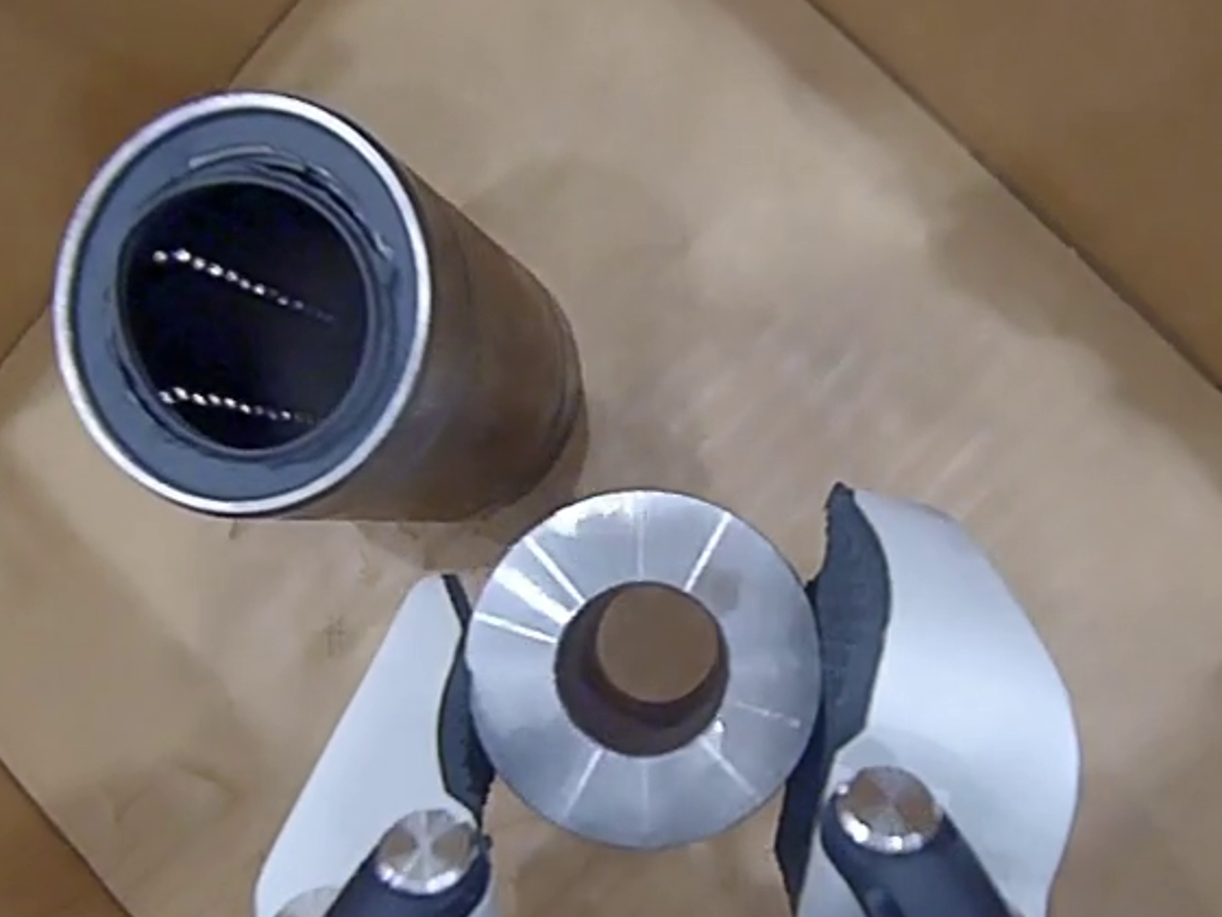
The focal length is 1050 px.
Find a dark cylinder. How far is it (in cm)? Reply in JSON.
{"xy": [286, 327], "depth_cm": 14.2}
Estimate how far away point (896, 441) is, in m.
0.18
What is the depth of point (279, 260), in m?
0.14
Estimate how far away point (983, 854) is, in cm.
8.2
